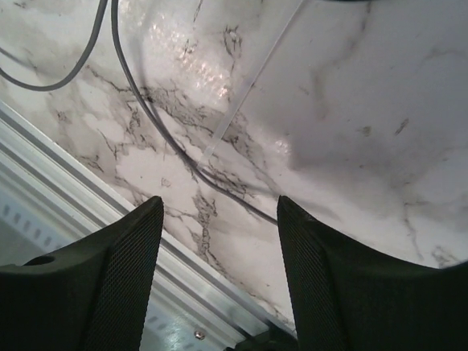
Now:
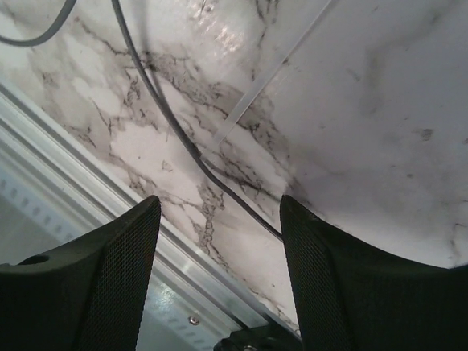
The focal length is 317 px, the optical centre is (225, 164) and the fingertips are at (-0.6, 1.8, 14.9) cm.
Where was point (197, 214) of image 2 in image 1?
[194, 223]
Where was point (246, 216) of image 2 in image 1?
[237, 218]
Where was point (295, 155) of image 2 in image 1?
[269, 160]
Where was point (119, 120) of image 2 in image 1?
[123, 146]
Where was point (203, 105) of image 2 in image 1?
[191, 126]
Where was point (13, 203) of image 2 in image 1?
[26, 236]
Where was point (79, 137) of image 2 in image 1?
[88, 164]
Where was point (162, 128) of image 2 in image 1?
[160, 149]
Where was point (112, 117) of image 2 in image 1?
[117, 144]
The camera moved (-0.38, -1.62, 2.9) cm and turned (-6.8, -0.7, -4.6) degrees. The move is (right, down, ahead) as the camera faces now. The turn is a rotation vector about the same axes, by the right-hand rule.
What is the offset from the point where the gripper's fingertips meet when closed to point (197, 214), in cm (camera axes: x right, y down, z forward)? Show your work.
In image 1: (194, 223)
Lens distortion: small
Without the rotation = (194, 223) rotated by (6.8, 0.7, 4.6) degrees = (195, 182)
Shift in y = 182 - 214 = -32 px
Pixels from centre = 182 - 164 = 18 px
Depth = (focal length * move down - pixels from centre * move ahead) / shift = (317 * (-1.62) - 18 * 2.9) / (-32) = (-513.54 - 52.2) / (-32) = -565.74 / (-32) = 17.7 cm
Right of the camera = (x - centre x) * depth / focal length = (197 - 225) * 17.7 / 317 = -1.6 cm
Down from the camera = (y - centre y) * depth / focal length = (214 - 164) * 17.7 / 317 = 2.8 cm
Offset = (right, down, depth) - fingertips = (-1.6, 2.8, 17.7) - (-0.6, 1.8, 14.9) = (-1.0, 1.0, 2.8) cm
Would the fingertips close on that exact spot? no
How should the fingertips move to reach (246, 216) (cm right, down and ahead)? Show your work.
In image 1: (237, 218)
Lens distortion: small
Without the rotation = (237, 218) rotated by (6.8, 0.7, 4.6) degrees = (238, 181)
Shift in y = 181 - 216 = -35 px
Pixels from centre = 181 - 164 = 17 px
Depth = (focal length * move down - pixels from centre * move ahead) / shift = (317 * (-1.62) - 17 * 2.9) / (-35) = (-513.54 - 49.3) / (-35) = -562.84 / (-35) = 16.1 cm
Right of the camera = (x - centre x) * depth / focal length = (246 - 225) * 16.1 / 317 = 1.1 cm
Down from the camera = (y - centre y) * depth / focal length = (216 - 164) * 16.1 / 317 = 2.6 cm
Offset = (right, down, depth) - fingertips = (1.1, 2.6, 16.1) - (-0.6, 1.8, 14.9) = (1.7, 0.8, 1.2) cm
Would the fingertips close on that exact spot? maybe
